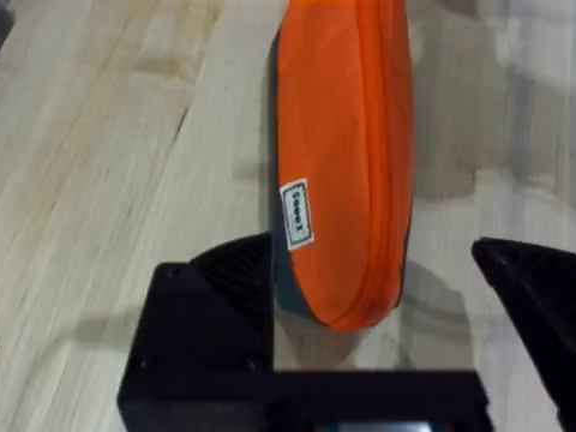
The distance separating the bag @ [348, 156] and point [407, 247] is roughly 0.108 metres.
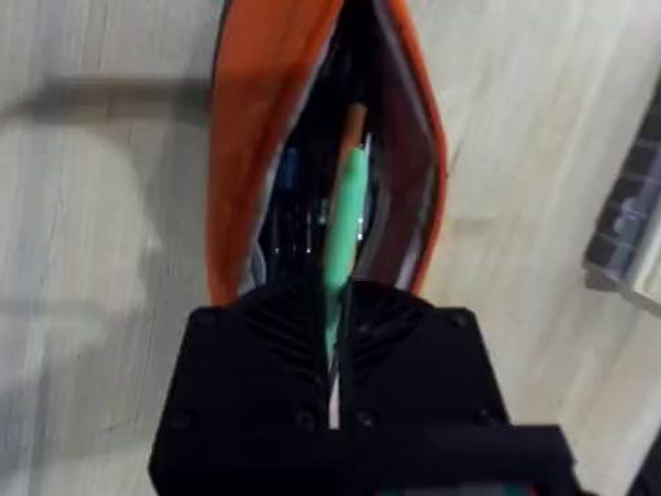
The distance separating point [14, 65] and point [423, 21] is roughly 0.224 metres.
